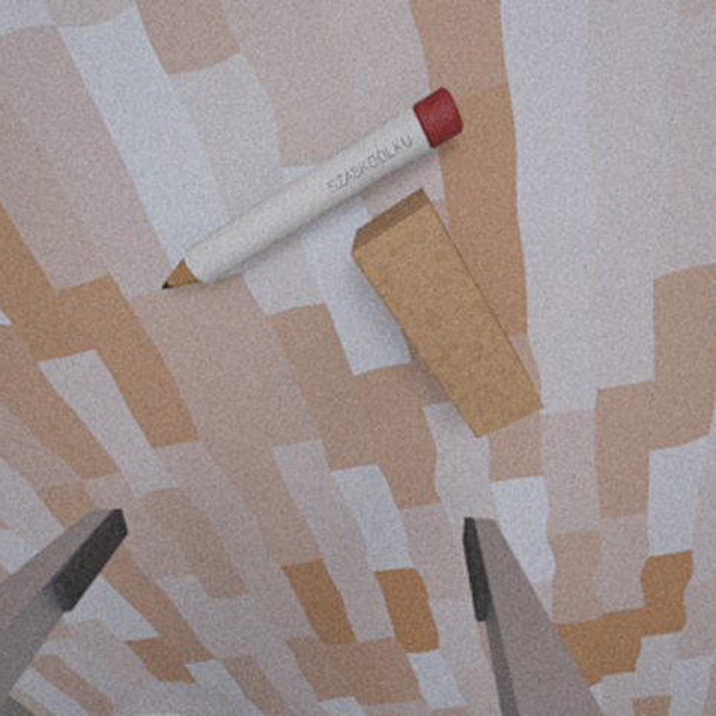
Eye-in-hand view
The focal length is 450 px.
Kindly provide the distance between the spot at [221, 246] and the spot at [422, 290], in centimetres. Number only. 6
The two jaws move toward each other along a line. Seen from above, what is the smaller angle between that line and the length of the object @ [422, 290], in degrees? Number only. 57
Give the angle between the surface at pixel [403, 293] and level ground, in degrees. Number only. 0
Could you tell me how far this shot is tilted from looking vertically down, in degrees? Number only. 30
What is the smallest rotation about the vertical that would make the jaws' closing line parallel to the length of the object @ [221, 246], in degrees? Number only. 30
